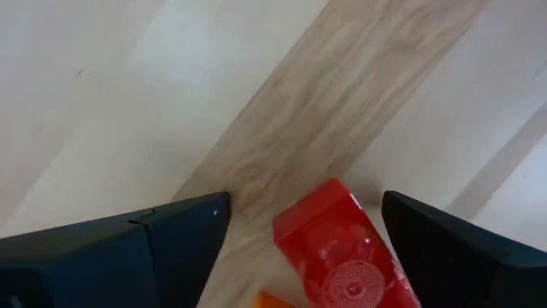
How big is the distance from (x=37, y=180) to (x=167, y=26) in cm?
7.4

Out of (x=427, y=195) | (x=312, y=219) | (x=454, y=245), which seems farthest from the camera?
(x=427, y=195)

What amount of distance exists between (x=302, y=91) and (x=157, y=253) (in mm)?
68

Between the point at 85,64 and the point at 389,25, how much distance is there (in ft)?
0.345

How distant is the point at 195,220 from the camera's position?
8.1 cm

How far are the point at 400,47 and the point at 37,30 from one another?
123 millimetres

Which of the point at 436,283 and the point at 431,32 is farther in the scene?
the point at 431,32

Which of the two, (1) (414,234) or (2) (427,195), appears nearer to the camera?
(1) (414,234)

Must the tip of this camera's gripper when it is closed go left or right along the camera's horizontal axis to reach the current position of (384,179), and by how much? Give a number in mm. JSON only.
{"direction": "right", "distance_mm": 32}

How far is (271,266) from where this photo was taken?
0.370 feet

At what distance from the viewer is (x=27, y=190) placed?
0.101 m

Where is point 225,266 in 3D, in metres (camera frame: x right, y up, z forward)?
(-0.021, -0.045, 0.112)

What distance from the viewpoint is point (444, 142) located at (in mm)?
105

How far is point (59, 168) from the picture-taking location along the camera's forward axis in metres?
0.100

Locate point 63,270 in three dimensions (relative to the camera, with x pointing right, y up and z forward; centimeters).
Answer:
(-3.0, -1.6, 3.8)

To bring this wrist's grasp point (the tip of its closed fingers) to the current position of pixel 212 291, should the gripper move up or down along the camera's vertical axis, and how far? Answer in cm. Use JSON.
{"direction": "down", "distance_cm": 3.7}

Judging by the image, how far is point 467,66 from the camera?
0.327ft

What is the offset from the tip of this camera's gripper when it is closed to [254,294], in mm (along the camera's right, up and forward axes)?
(-19, -39, 6)

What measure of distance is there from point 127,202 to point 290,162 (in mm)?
63

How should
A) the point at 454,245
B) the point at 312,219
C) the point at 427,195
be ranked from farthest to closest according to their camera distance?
the point at 427,195 → the point at 312,219 → the point at 454,245

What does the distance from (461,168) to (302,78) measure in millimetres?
72

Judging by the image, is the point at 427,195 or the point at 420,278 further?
the point at 427,195

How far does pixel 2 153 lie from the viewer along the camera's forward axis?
0.098 m

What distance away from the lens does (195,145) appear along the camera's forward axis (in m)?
0.101

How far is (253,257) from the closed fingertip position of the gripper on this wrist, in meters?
0.029

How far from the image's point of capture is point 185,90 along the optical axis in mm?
97

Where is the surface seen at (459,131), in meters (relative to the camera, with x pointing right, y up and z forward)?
(0.070, 0.010, 0.105)
